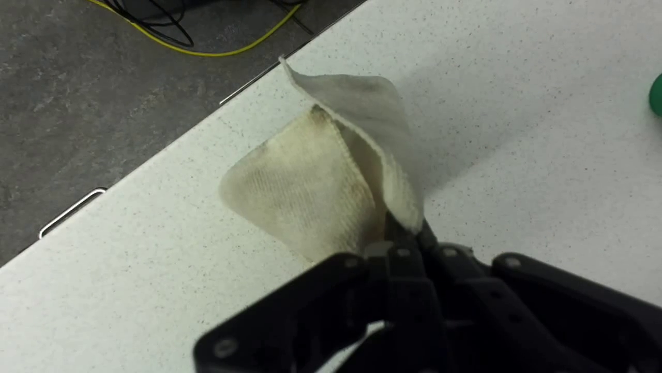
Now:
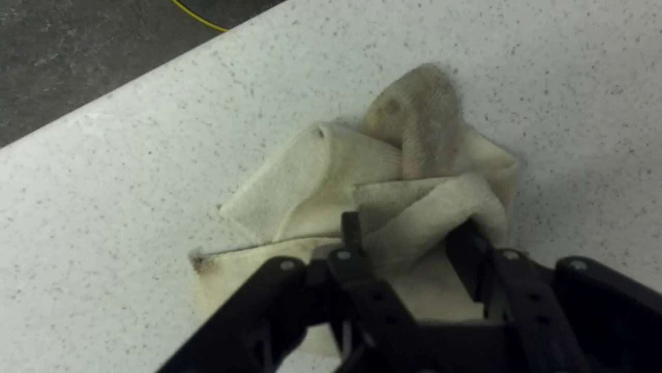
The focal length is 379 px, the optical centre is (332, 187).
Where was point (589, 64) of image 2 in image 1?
[423, 90]
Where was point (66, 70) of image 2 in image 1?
[63, 110]
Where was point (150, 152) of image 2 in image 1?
[191, 176]
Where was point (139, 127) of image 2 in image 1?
[183, 163]
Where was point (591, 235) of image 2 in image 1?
[447, 182]
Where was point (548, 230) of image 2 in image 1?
[421, 183]
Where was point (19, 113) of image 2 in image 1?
[28, 154]
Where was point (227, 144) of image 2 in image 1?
[233, 165]
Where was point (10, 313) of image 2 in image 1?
[126, 280]
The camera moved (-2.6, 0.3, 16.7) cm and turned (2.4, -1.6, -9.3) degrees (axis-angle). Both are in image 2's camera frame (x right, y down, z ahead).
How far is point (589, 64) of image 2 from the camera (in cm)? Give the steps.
Match in image 1: (423, 90)
Lens distortion: small
With the camera's turn undone = (423, 90) rotated by (-2.4, 1.6, 9.3) degrees = (447, 123)
Parallax in x = 447 - 589 = -142 px
Pixels from centre = 447 - 332 = 115 px
Depth = (focal length * move right - pixels from centre * move ahead) / parallax = (379 * (-2.6) - 115 * 16.7) / (-142) = (-985.4 - 1920.5) / (-142) = -2905.9 / (-142) = 20.5 cm
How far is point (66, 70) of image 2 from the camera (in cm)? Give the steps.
Match in image 1: (63, 110)
Lens distortion: small
With the camera's turn undone = (63, 110) rotated by (-2.4, 1.6, 9.3) degrees = (95, 87)
Parallax in x = 95 - 66 = 29 px
Pixels from centre = 95 - 332 = -237 px
Depth = (focal length * move right - pixels from centre * move ahead) / parallax = (379 * (-2.6) - (-237) * 16.7) / 29 = (-985.4 - (-3957.9)) / 29 = 2972.5 / 29 = 102.5 cm
